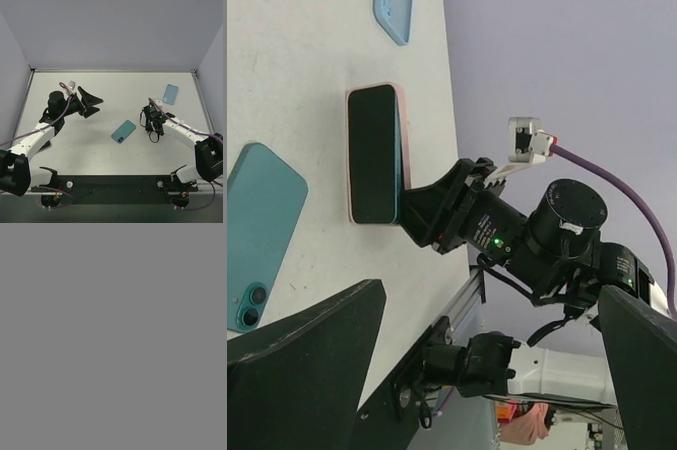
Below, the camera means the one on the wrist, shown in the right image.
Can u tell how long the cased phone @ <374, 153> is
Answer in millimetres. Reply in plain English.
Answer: The actual length of the cased phone @ <374, 153> is close to 141 millimetres.
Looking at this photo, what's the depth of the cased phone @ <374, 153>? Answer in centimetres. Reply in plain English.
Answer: Along the camera's viewing axis, the cased phone @ <374, 153> is 41.4 centimetres out.
